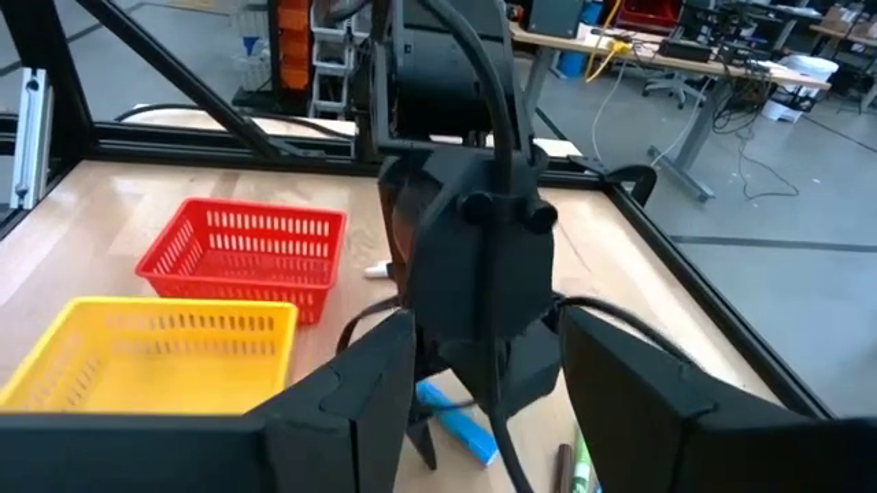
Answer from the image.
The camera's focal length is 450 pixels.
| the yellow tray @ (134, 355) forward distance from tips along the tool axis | 189 mm. |
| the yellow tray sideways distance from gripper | Left by 246 mm. |
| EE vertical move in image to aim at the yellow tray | Down. |
